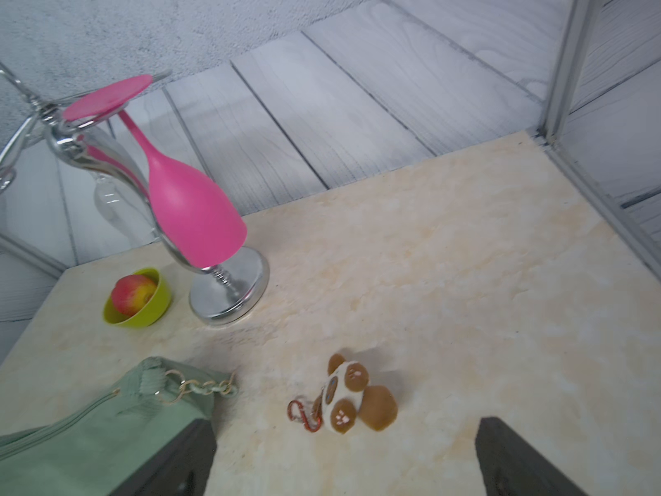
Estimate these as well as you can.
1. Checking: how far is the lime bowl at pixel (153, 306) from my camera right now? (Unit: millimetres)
485 mm.
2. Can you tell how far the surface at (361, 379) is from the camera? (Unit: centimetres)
About 29.0 cm from the camera.
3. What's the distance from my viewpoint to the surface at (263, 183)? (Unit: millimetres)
Roughly 595 mm from the viewpoint.
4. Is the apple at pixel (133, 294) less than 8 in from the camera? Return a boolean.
False
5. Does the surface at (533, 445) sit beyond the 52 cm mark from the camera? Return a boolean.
False
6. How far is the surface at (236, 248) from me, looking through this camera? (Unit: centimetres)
That's 34.3 cm.
